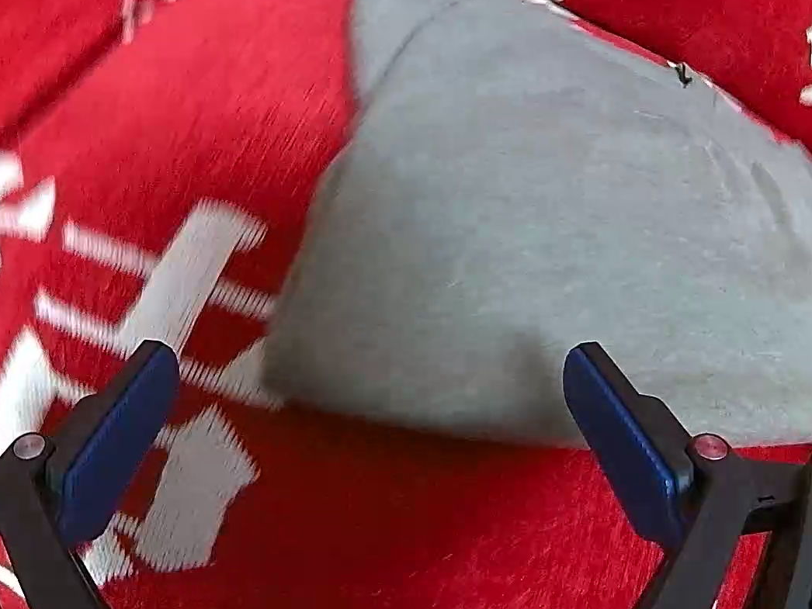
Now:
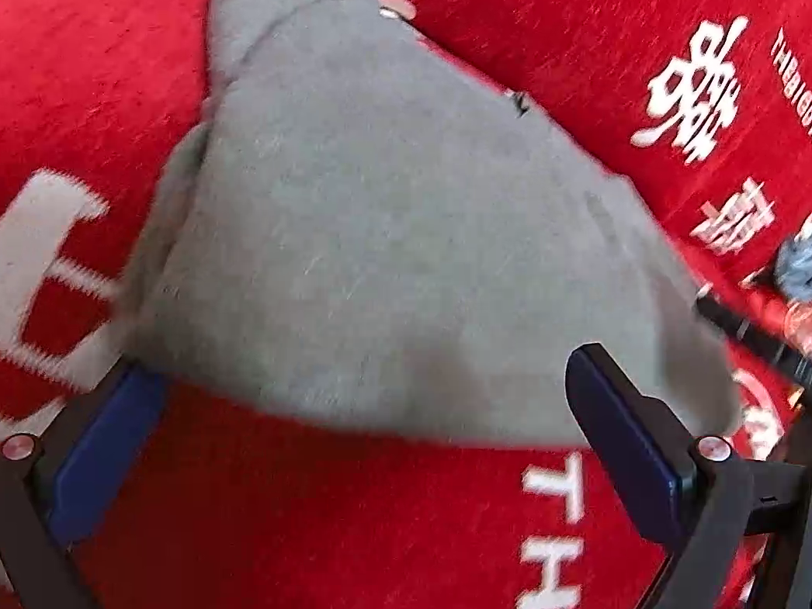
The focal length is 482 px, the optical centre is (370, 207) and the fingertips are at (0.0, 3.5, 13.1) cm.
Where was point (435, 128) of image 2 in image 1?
[582, 115]
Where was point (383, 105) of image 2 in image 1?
[526, 98]
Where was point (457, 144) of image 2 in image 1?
[606, 129]
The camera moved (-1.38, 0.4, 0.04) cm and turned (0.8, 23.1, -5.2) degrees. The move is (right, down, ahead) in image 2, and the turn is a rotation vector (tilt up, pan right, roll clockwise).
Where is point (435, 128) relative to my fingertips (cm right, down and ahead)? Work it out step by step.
Same point in image 1: (582, 115)
Lens distortion: too large to triangulate
Depth: about 21.6 cm
Right of the camera = (x - centre x) * depth / focal length = (435 - 370) * 21.6 / 482 = 2.9 cm
Down from the camera = (y - centre y) * depth / focal length = (128 - 207) * 21.6 / 482 = -3.5 cm
From the fingertips = (right, down, depth) - fingertips = (2.9, -3.5, 21.6) - (0.0, 3.5, 13.1) = (2.9, -7.0, 8.5) cm
Between the fingers? no
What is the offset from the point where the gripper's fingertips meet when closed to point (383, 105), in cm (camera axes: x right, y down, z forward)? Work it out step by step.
Same point in image 1: (526, 98)
Lens distortion: too large to triangulate
Depth: about 19.8 cm
Right of the camera = (x - centre x) * depth / focal length = (383 - 370) * 19.8 / 482 = 0.5 cm
Down from the camera = (y - centre y) * depth / focal length = (105 - 207) * 19.8 / 482 = -4.2 cm
From the fingertips = (right, down, depth) - fingertips = (0.5, -4.2, 19.8) - (0.0, 3.5, 13.1) = (0.5, -7.7, 6.7) cm
Between the fingers? no
